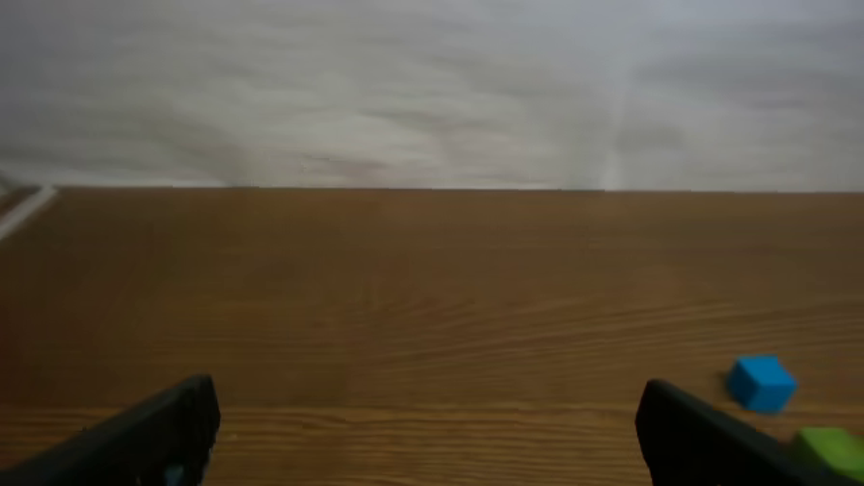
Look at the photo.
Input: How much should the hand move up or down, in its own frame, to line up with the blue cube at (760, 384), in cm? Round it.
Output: 14 centimetres down
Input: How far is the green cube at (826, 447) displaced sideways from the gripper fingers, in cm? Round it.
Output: 23 centimetres to the right
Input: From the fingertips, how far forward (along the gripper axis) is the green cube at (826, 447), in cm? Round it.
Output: about 12 centimetres
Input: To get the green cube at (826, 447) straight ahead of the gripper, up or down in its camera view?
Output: down
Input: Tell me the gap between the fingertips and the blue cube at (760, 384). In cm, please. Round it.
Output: about 31 centimetres
